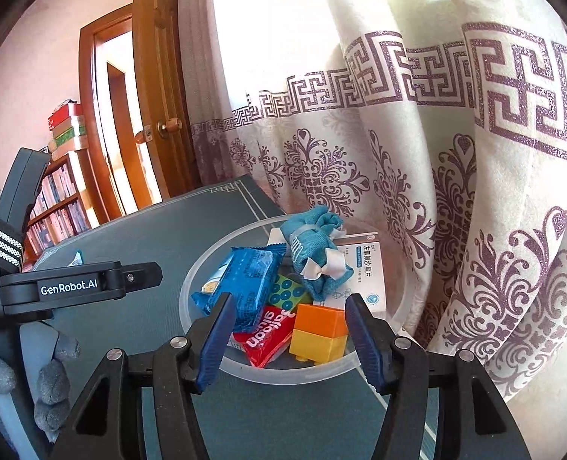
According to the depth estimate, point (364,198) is 11 inches from the camera.
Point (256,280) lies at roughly 7 inches from the camera.
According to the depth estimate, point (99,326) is 8 inches from the camera.
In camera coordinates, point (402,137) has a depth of 5 inches.
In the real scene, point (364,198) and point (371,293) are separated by 6 inches, point to point.
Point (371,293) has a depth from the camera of 7 inches.
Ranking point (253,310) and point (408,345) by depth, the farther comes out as point (253,310).
